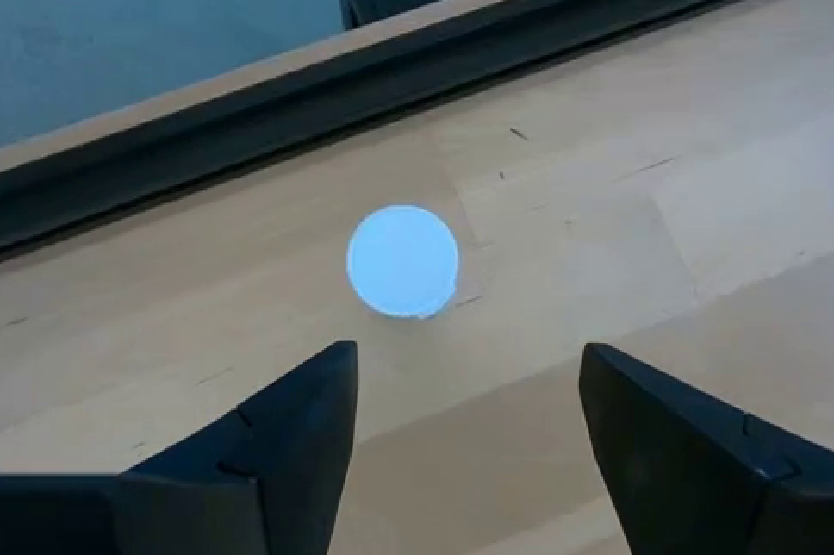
What's the as-the-crow-flies distance from the black frame rail @ (207, 128) to the pale round cap @ (404, 261) in inches? Round it. Say it as you would aloud.
=> four inches
Looking at the picture, what's the actual width of the pale round cap in inches? Round it. Say it as you would aloud.
=> one inch
Say the depth of the black frame rail. In inches, please. Round it. Say it as you would aloud.
=> seven inches
